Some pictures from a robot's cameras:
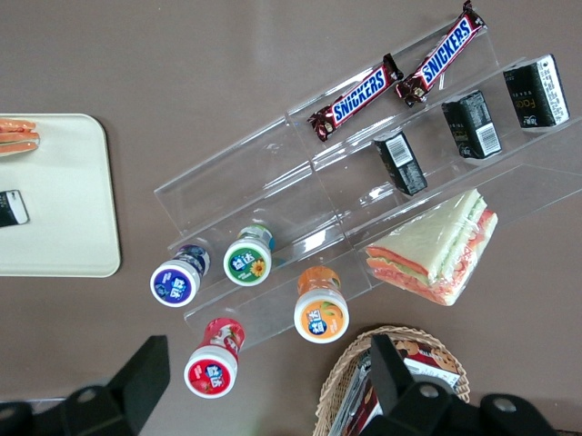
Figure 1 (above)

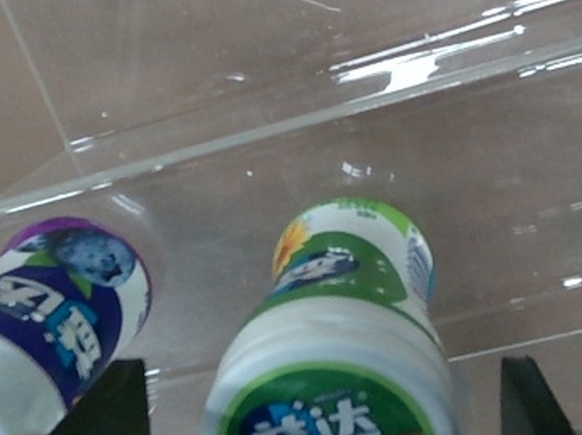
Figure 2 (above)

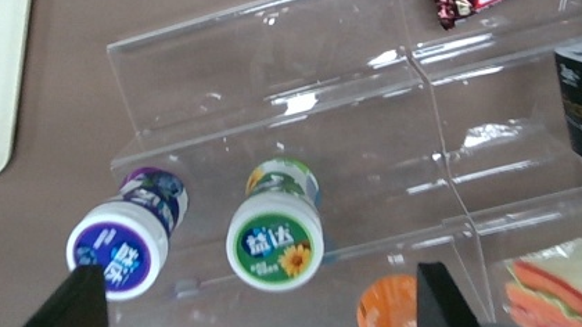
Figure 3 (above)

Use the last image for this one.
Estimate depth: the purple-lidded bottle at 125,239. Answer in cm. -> About 30.2 cm.
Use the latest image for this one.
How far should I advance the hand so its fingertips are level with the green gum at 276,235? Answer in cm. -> About 13.9 cm.
